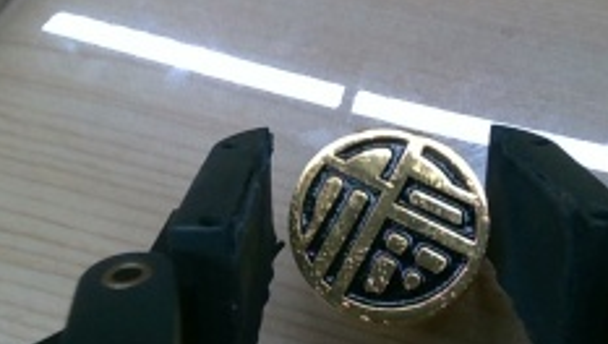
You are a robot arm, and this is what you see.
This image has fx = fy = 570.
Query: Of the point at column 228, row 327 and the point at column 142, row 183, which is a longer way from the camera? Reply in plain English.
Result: The point at column 142, row 183 lies farther out.
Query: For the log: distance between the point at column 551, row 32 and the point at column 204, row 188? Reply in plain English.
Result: Looks like 9.4 cm.
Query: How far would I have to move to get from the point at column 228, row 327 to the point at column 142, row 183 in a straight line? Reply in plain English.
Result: 6.9 cm
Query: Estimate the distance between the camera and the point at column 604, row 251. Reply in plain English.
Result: Looks like 6.6 cm.
